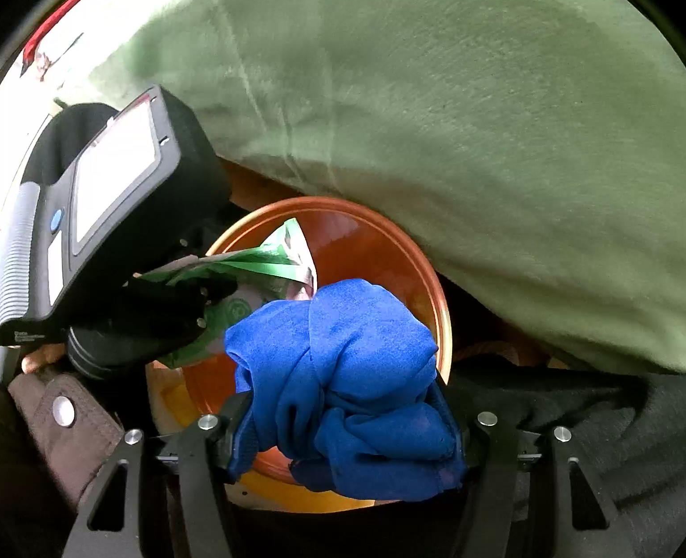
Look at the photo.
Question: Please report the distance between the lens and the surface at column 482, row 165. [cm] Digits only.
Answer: 9.2

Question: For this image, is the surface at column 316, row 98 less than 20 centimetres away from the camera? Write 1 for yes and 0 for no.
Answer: 1

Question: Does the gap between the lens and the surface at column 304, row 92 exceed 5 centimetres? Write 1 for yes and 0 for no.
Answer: 1

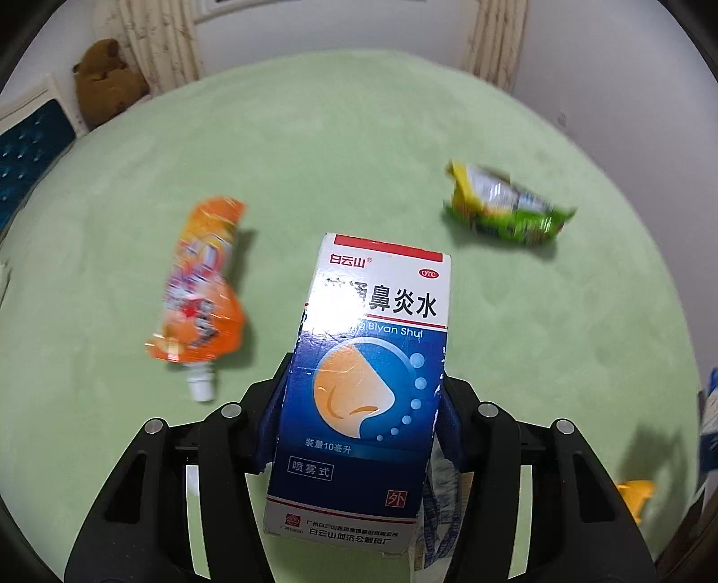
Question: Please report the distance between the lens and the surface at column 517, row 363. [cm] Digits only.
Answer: 16.6

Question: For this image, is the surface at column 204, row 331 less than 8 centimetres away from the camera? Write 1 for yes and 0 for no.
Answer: 0

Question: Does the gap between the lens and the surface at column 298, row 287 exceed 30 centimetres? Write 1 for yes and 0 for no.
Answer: 0

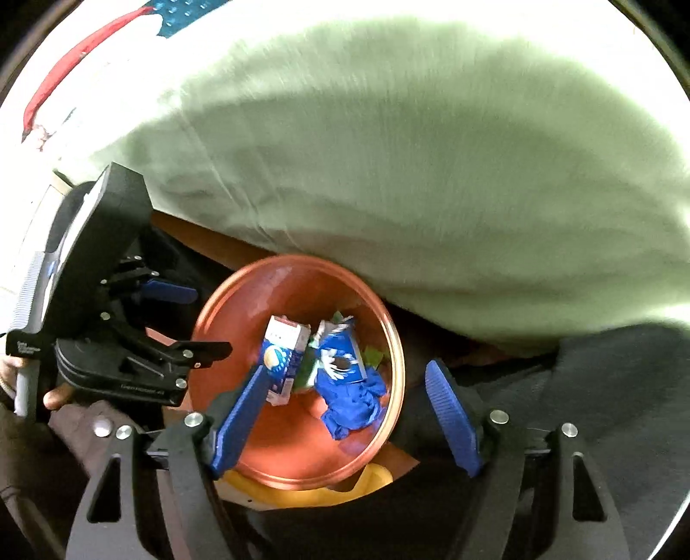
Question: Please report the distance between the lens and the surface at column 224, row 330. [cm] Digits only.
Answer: 30.9

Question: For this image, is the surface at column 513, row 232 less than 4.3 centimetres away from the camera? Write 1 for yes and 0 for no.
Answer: 0

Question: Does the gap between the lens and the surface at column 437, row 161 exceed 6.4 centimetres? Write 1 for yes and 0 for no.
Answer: 1

